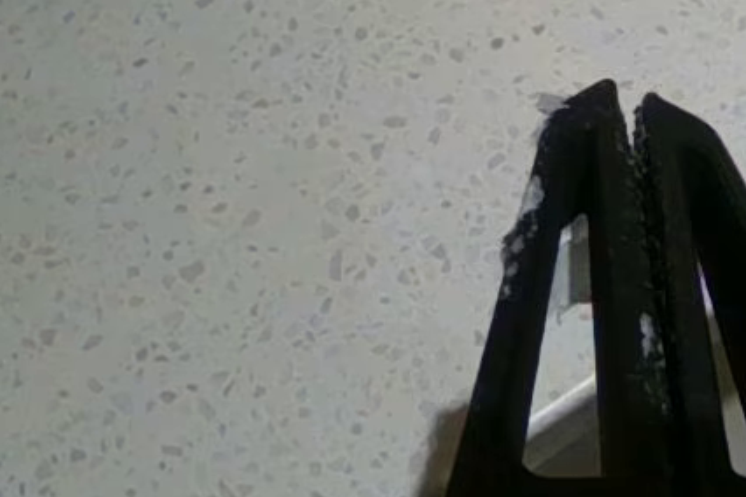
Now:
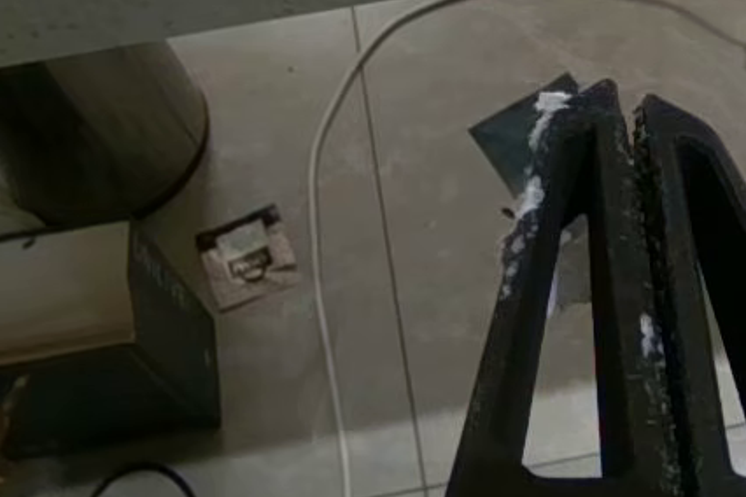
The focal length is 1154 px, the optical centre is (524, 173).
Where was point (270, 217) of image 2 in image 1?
out of view
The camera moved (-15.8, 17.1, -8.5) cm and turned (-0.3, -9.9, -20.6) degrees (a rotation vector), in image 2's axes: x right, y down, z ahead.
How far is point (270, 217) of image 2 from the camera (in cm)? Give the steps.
Match in image 1: out of view, so can't triangulate
Estimated depth ≈ 120.8 cm
